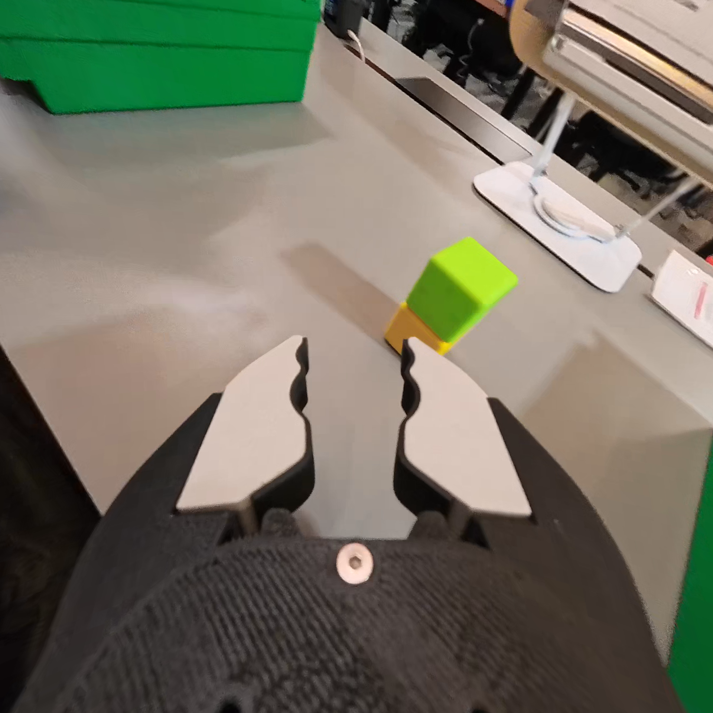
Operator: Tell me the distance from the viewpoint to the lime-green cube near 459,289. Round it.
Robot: 6 inches
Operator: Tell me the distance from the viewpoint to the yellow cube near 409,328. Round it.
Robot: 8 inches
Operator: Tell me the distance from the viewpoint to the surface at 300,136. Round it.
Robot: 14 inches
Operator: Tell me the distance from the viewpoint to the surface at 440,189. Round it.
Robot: 15 inches
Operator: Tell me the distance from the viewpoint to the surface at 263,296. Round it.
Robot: 9 inches
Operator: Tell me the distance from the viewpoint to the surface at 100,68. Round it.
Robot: 10 inches
